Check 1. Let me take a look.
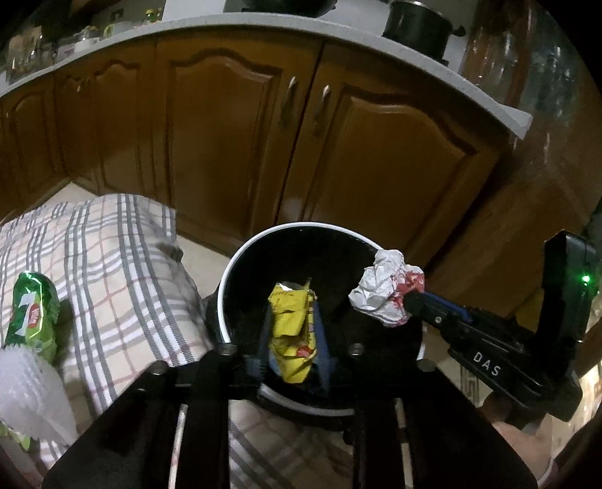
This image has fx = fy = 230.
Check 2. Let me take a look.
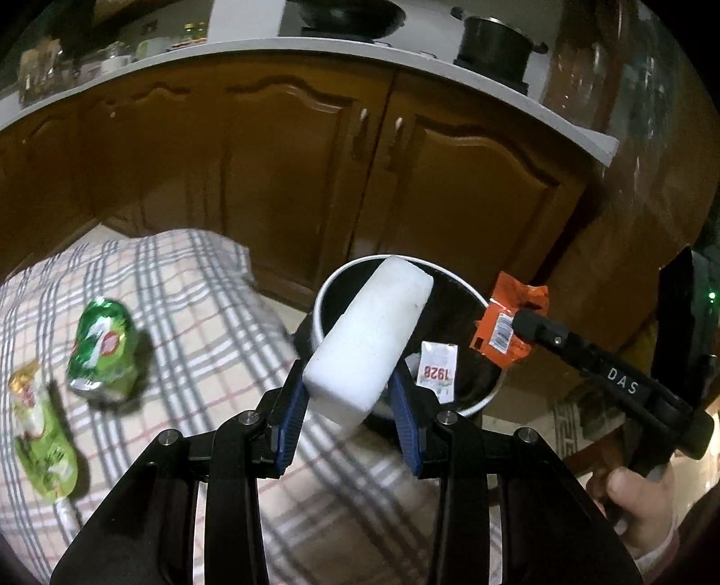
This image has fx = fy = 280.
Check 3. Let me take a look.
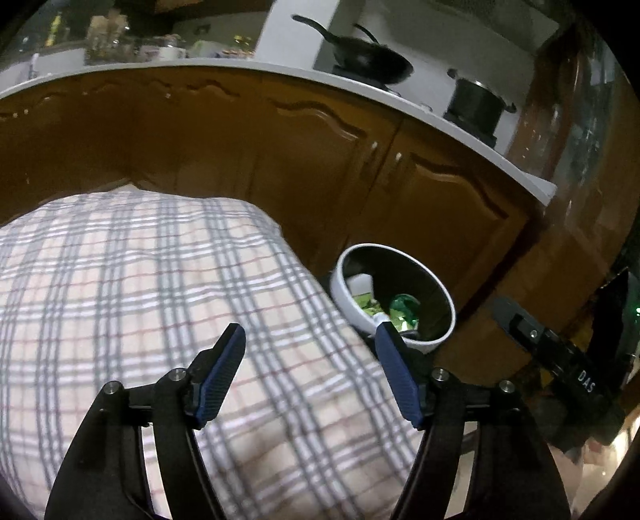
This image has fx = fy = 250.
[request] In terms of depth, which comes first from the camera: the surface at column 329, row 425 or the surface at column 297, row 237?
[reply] The surface at column 329, row 425.
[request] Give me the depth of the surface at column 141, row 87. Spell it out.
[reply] Thirty-three inches.
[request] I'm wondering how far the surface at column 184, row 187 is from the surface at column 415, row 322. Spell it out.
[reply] Forty-two inches.
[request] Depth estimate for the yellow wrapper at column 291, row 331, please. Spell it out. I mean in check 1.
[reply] Five inches.
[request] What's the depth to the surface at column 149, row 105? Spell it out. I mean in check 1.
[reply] Twenty inches.
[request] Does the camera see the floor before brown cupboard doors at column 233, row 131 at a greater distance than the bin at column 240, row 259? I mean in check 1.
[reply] Yes.
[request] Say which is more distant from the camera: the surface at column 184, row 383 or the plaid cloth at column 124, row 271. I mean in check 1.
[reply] The plaid cloth at column 124, row 271.
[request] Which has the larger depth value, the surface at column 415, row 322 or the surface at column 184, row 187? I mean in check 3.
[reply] The surface at column 184, row 187.
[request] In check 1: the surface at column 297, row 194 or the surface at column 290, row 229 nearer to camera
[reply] The surface at column 290, row 229.
